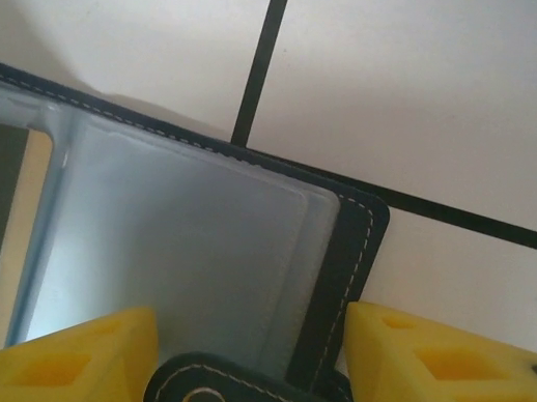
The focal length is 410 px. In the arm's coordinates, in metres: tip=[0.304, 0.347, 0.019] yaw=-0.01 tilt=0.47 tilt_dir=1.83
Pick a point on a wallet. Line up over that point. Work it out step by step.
Wallet: pixel (247, 249)
Going straight down, the gripper lands at: (250, 326)
Offset right in the image ≈ 0.000 m
Offset up in the image ≈ 0.018 m
Image right, in the arm's axes = (cos(yaw), sin(yaw)) = (cos(-0.01), sin(-0.01)) = (1.000, -0.010)
Image up, in the arm's axes = (-sin(yaw), cos(yaw)) = (0.010, 1.000)
Move = offset right * image right + offset up * image up = 0.000 * (1.000, -0.010) + 0.018 * (0.010, 1.000) = (0.000, 0.018) m
New position = tip + move = (0.304, 0.347) + (0.000, 0.018) = (0.304, 0.365) m
Distance to move = sqrt(0.000^2 + 0.018^2) = 0.018 m
Lined up before moving (within 0.02 m)? 0.018 < 0.02, so yes
